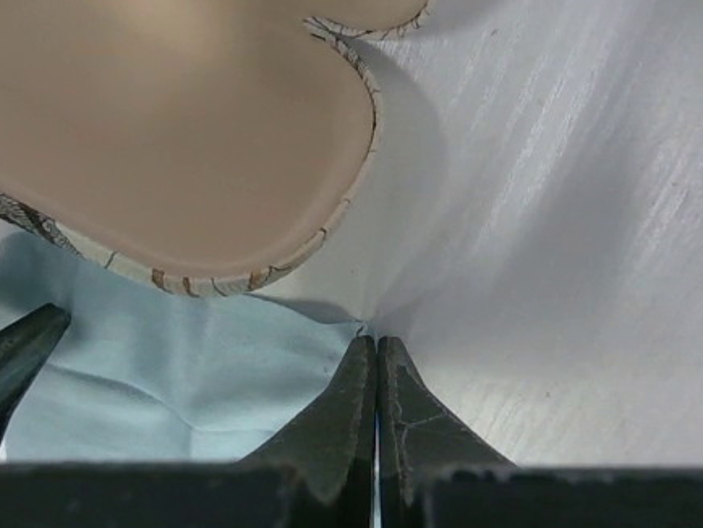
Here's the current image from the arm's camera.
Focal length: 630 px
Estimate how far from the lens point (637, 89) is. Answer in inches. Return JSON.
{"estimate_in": 5}
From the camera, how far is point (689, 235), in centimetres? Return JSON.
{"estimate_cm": 12}
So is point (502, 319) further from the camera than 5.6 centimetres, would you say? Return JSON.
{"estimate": true}
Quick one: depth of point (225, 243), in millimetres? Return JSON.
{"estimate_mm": 99}
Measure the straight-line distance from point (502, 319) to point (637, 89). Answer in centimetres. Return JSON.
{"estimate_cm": 5}
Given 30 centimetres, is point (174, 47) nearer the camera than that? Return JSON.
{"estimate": true}
